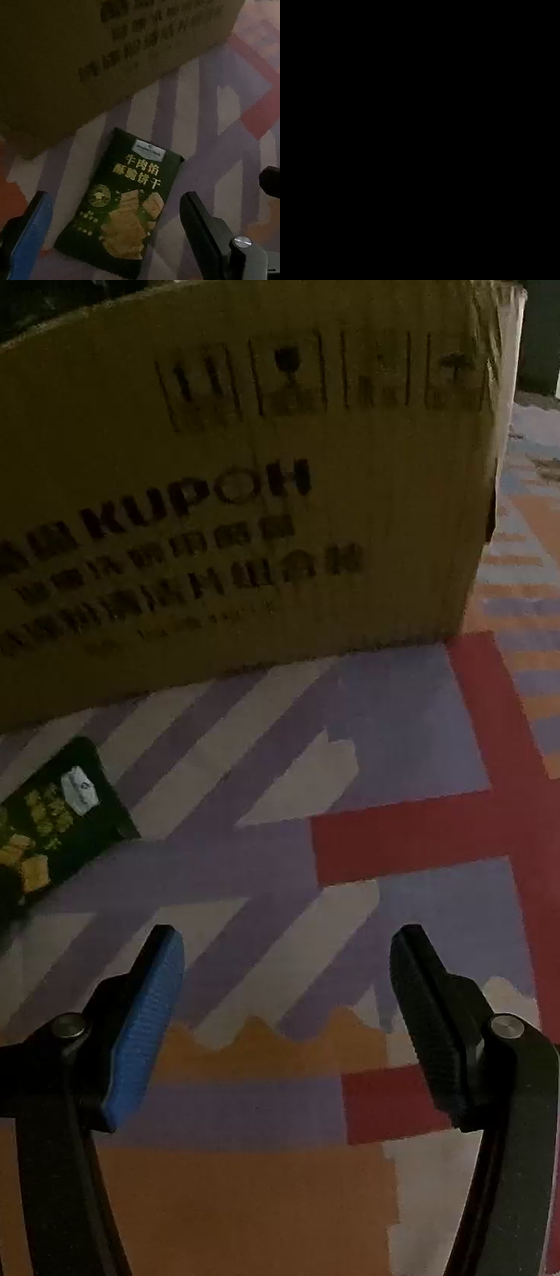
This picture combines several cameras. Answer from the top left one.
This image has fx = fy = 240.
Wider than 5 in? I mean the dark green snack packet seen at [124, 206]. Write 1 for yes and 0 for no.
0
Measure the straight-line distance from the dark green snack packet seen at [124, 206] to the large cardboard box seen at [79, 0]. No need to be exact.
11 cm
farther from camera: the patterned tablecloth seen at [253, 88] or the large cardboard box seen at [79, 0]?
the patterned tablecloth
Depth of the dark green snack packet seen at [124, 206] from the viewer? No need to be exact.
13 cm
